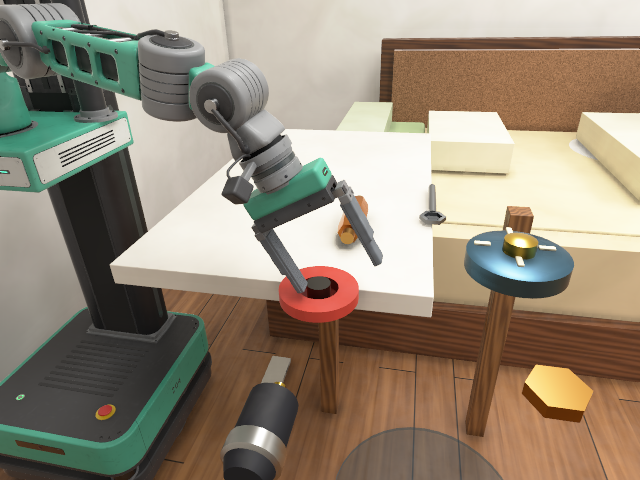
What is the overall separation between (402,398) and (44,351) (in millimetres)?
1133

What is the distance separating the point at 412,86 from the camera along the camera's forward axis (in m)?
2.517

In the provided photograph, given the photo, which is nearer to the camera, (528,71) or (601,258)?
(601,258)

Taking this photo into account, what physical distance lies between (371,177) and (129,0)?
1512mm

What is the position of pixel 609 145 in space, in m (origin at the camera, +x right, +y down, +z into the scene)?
(1.227, -0.401, 1.891)

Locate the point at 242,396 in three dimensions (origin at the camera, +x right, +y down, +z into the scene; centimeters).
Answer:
(-26.2, 52.8, 150.5)

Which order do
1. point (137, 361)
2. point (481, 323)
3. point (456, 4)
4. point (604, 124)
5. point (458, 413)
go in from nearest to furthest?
point (137, 361)
point (458, 413)
point (481, 323)
point (604, 124)
point (456, 4)

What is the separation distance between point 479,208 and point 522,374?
23.66 inches

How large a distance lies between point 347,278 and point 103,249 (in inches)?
33.67

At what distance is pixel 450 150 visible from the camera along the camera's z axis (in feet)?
6.174

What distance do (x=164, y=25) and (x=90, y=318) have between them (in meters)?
1.481

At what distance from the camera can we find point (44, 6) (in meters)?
0.648

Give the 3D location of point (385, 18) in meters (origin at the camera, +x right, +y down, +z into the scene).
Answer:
(0.387, -1.309, 2.636)

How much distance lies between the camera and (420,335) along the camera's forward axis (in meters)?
1.611

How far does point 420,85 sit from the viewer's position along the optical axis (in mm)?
2506

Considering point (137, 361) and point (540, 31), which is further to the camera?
point (540, 31)

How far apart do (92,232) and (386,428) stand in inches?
40.88

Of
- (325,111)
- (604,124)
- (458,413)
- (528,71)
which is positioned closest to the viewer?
(458,413)

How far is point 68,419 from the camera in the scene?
1.131 m

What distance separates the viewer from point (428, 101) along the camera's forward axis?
8.326 ft

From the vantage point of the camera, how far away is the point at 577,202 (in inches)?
64.35

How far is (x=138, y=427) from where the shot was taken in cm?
111.5

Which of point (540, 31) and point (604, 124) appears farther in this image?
point (540, 31)
